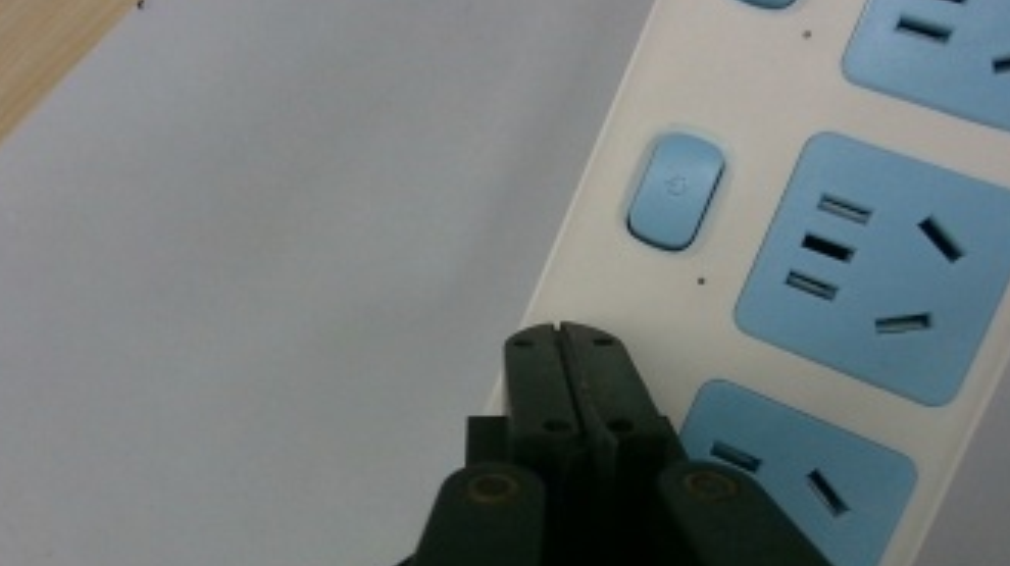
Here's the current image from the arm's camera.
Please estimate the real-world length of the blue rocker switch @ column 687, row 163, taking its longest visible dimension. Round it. ~2 cm
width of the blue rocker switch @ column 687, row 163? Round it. ~1 cm
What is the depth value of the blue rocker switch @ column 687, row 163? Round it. ~11 cm
